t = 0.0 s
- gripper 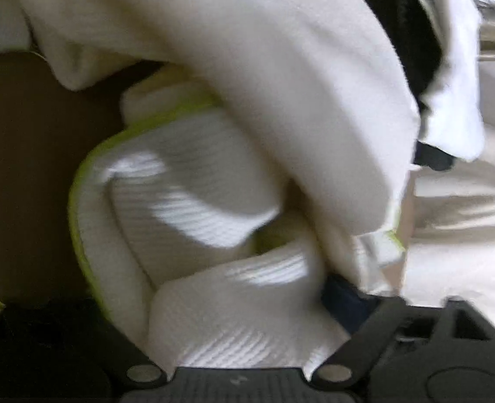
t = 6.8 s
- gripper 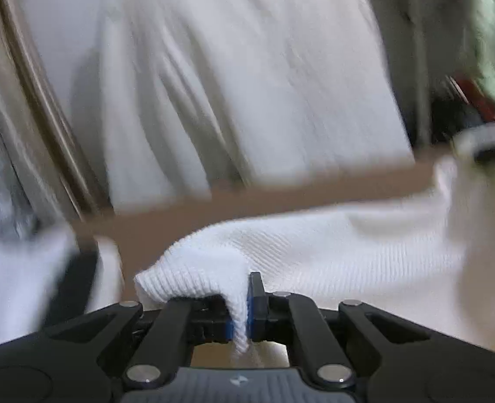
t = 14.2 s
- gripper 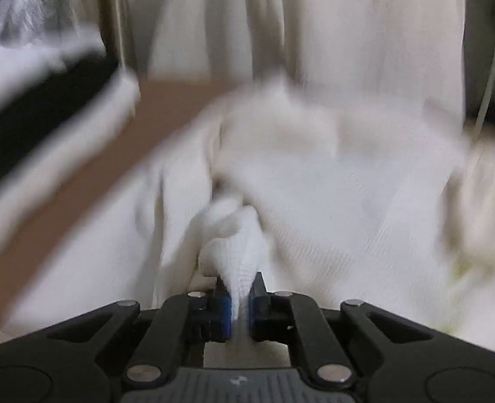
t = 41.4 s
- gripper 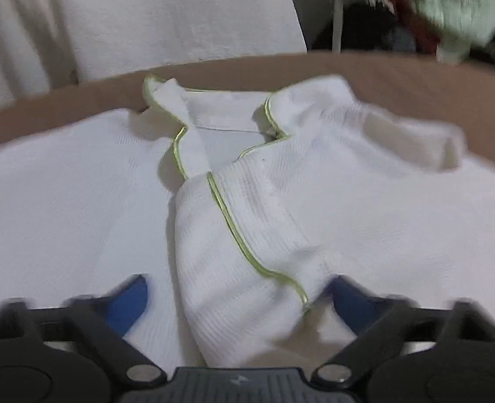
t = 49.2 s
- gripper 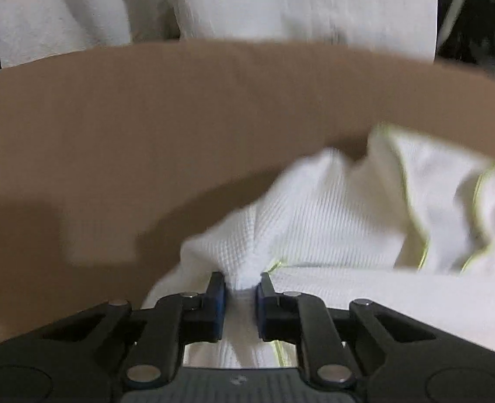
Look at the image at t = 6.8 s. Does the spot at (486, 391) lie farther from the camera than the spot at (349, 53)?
nope

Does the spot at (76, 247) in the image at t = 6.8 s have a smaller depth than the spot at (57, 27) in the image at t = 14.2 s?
yep

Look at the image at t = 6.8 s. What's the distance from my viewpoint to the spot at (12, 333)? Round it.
around 31 centimeters

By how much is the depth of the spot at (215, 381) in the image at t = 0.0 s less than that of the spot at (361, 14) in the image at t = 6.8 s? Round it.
64 centimeters

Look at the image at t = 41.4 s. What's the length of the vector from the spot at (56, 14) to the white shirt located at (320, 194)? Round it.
around 62 centimeters

